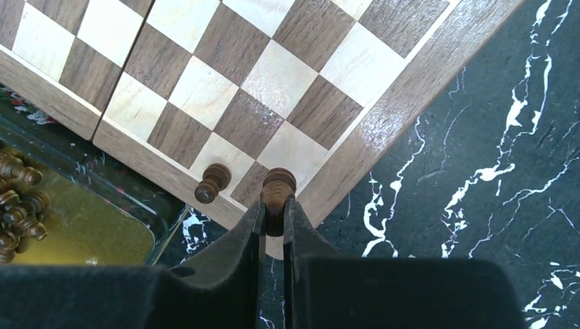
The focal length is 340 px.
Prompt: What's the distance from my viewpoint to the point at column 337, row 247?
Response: Roughly 24.7 cm.

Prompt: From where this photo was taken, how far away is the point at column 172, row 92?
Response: Looks like 19.0 cm.

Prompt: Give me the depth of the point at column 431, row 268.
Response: The depth is 3.4 cm.

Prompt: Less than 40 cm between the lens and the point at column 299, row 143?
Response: yes

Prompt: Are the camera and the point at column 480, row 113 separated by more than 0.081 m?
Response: yes

